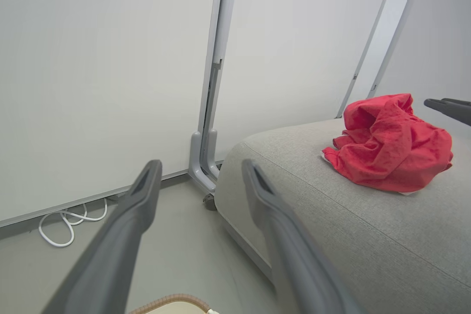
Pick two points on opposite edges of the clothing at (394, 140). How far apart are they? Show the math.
Physical span: about 16.1 cm
Edges: (352, 182), (418, 117)
Span in pixels = sqrt((418 - 352)^2 + (182 - 117)^2) = 93 px
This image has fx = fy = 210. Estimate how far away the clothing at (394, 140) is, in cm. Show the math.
Depth = focal length * physical span / span in pixels = 210 * 16.1 / 93 = 36.4 cm
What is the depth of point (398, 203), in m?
0.344
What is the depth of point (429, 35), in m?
0.953
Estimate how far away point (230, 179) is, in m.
0.561
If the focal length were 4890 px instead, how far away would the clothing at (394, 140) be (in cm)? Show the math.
Depth = focal length * physical span / span in pixels = 4890 * 16.1 / 93 = 846.5 cm
